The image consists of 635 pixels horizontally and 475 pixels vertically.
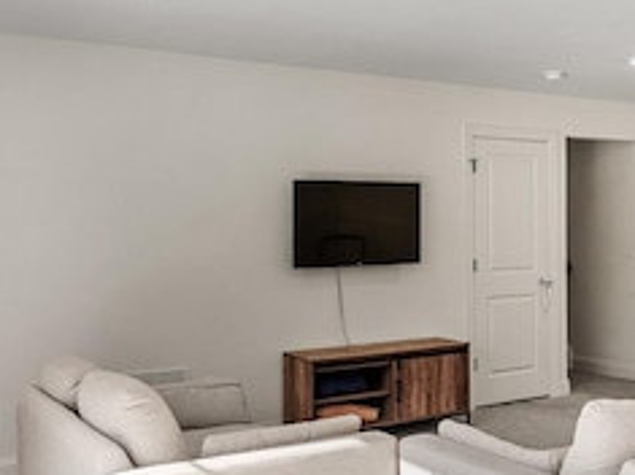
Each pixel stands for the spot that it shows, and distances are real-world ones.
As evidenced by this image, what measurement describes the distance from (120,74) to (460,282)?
2.67m

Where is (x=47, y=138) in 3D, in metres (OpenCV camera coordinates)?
(-1.39, -0.52, 4.81)

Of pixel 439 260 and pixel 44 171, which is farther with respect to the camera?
pixel 439 260

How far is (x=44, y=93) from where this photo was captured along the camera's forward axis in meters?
4.81

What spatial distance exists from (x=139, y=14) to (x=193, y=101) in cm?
95

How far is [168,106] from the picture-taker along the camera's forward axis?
5.10 m

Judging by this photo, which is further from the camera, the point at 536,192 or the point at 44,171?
the point at 536,192

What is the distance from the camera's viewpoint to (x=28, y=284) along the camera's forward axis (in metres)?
4.77

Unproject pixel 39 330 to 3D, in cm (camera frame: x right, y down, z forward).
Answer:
(-143, 49, 480)

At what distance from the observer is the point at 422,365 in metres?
5.42

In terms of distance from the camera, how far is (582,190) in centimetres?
760

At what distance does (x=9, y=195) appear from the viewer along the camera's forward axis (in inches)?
186

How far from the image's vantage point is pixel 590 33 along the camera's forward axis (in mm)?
4410

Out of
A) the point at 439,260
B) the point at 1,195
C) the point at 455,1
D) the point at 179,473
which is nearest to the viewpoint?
the point at 179,473

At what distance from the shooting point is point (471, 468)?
2732mm

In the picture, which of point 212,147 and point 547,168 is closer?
point 212,147

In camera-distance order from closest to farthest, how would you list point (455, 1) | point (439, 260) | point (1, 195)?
1. point (455, 1)
2. point (1, 195)
3. point (439, 260)

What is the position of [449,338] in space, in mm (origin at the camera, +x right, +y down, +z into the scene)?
(942, 708, 6019)

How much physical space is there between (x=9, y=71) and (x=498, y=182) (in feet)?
10.8

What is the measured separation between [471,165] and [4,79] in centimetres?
304

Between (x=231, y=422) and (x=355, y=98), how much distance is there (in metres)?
2.46

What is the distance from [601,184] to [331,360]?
11.4 feet

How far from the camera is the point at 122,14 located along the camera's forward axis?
168 inches
